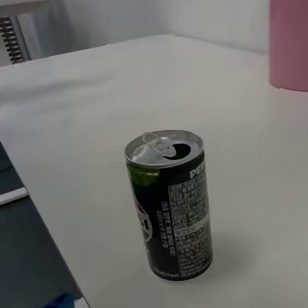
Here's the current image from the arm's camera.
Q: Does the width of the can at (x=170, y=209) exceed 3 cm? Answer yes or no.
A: yes
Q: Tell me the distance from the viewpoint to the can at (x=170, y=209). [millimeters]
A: 231 mm
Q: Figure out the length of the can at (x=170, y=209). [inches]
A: 4.4 in
